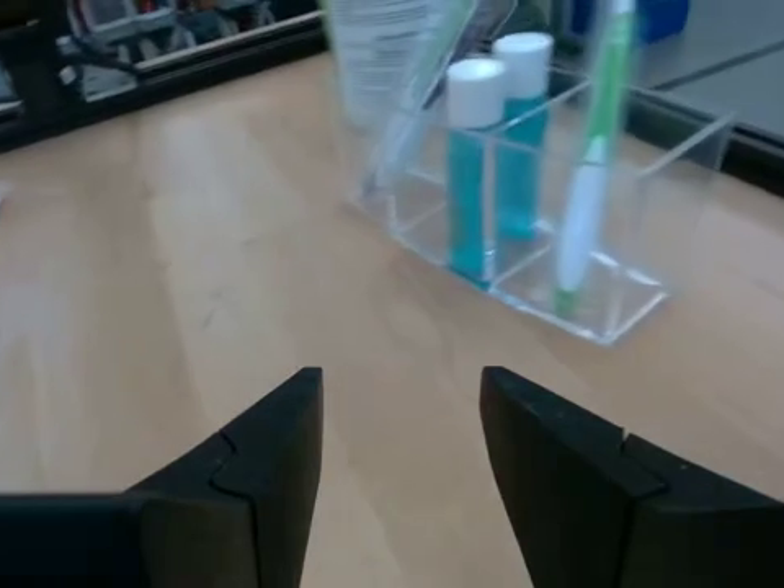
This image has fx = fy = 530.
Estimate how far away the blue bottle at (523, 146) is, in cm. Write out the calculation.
Real span ≈ 8.6 cm
Edge pixels: (523, 33), (523, 239)
Span in the image = 239 - 33 = 206 px
Distance from the camera = focal length · real span / span in the image = 530 · 8.6 / 206 = 22.1 cm
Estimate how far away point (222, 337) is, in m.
0.259
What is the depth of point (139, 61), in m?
0.576
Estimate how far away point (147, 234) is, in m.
0.348
